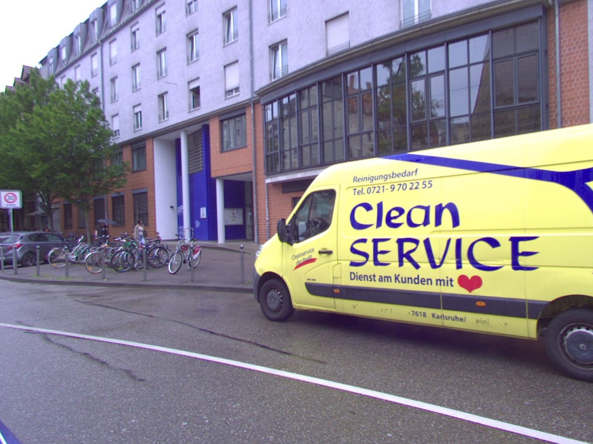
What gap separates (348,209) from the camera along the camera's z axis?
5675 millimetres

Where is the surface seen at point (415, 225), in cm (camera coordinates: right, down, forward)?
(144, 4, 493)

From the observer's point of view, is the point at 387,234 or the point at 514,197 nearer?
the point at 514,197

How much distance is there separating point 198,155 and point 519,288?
24.4 metres

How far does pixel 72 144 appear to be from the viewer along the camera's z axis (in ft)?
82.5

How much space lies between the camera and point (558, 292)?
3831mm

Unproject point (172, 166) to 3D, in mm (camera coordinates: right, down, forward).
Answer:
(-8549, -3758, 29661)

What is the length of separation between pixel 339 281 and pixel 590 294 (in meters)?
2.95

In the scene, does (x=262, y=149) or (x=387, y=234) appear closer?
(x=387, y=234)

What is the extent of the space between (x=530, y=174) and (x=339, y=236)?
8.25 ft

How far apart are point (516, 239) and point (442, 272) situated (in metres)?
0.88

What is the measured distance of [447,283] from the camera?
461cm

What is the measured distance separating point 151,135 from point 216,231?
840cm

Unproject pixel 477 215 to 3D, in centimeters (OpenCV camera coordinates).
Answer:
(199, -7, 444)

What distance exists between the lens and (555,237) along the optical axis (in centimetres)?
387

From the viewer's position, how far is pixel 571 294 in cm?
373

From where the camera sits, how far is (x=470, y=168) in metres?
4.56

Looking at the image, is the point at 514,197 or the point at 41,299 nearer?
the point at 514,197

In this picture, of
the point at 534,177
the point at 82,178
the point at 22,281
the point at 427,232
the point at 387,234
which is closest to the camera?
the point at 534,177

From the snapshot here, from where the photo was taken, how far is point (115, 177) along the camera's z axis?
87.8ft

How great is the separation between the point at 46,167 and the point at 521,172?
27136 mm

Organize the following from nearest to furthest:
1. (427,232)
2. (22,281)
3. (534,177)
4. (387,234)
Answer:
(534,177)
(427,232)
(387,234)
(22,281)

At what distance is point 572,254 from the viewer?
12.4 ft
